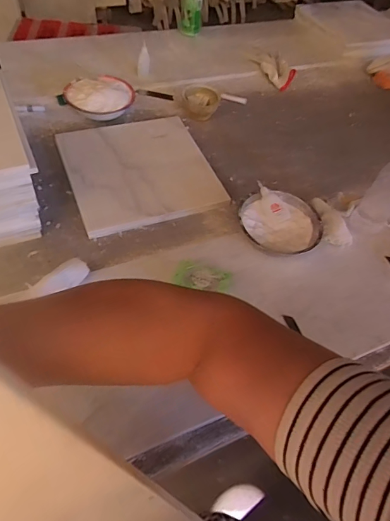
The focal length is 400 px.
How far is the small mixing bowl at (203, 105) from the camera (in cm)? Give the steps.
Endpoints: (182, 101), (220, 101)
True size ≈ 10.2 cm
Apparent size = 220 − 182 = 38 px
Distance = focal length × true size ÷ apparent size = 400 × 10.2 ÷ 38 = 107.4 cm
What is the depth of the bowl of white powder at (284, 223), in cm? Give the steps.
Endpoints: (240, 222), (320, 222)
True size ≈ 16.2 cm
Apparent size = 320 − 240 = 80 px
Distance = focal length × true size ÷ apparent size = 400 × 16.2 ÷ 80 = 81.0 cm
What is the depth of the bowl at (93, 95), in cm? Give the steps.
Endpoints: (60, 96), (135, 96)
True size ≈ 18.8 cm
Apparent size = 135 − 60 = 75 px
Distance = focal length × true size ÷ apparent size = 400 × 18.8 ÷ 75 = 100.3 cm
